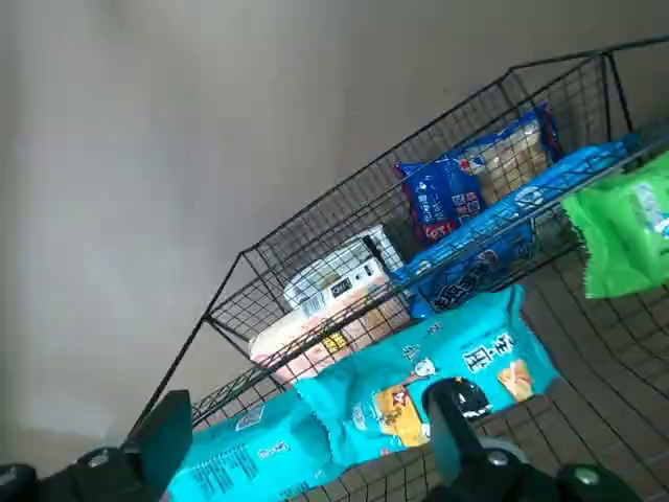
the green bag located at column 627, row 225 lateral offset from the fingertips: Right 0.131 meters
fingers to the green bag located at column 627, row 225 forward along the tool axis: 0.021 meters
